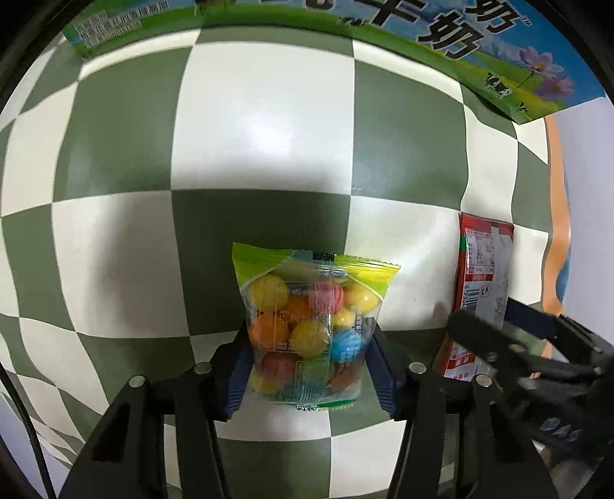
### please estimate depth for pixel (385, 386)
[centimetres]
roughly 7.0 cm

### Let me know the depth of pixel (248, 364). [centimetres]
roughly 8.3 cm

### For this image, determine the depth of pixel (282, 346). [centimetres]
roughly 8.3 cm

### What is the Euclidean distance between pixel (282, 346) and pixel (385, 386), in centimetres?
roughly 4.0 cm

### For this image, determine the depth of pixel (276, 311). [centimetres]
roughly 8.1 cm

